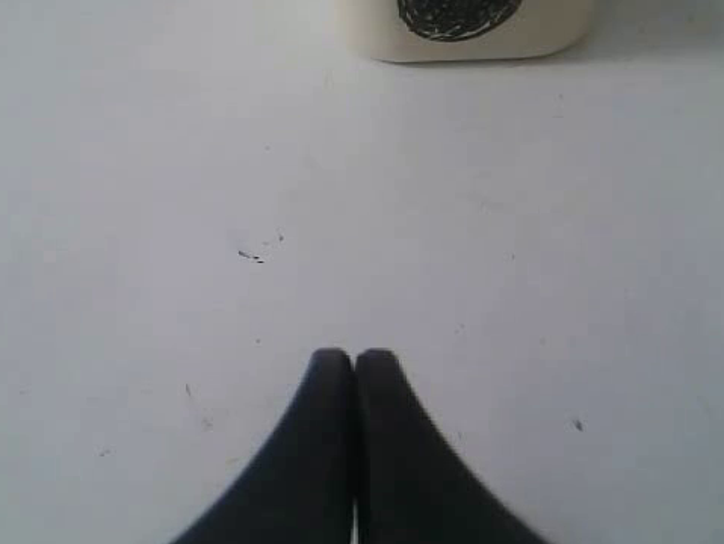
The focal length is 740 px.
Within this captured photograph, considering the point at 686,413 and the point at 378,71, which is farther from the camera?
the point at 378,71

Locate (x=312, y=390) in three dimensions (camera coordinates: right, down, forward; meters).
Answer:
(-0.007, 0.016, 0.101)

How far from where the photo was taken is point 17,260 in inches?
12.05

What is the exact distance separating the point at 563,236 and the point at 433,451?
23.2 centimetres

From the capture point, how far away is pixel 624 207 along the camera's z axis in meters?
0.32

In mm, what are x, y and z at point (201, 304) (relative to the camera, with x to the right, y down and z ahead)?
(-62, 12, 286)

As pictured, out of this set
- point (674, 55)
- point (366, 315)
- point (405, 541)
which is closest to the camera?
point (405, 541)

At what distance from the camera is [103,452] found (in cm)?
24.3

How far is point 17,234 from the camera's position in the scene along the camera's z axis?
317mm

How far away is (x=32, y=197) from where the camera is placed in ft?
1.10

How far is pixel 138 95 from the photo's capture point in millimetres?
390

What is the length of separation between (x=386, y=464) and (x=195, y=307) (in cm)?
21.1

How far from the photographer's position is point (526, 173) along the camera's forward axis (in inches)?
13.20

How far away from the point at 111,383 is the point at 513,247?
161mm

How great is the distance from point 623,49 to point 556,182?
0.12 meters

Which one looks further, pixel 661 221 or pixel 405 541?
pixel 661 221

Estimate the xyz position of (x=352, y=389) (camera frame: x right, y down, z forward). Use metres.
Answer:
(-0.001, 0.016, 0.102)

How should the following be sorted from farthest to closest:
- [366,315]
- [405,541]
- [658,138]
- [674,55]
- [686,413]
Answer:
[674,55] → [658,138] → [366,315] → [686,413] → [405,541]

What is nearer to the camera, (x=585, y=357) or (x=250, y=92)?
(x=585, y=357)

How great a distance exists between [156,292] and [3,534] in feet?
0.32

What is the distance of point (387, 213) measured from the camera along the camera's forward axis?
319 mm

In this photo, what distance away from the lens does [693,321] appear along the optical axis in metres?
0.27

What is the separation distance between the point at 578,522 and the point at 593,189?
15.4cm
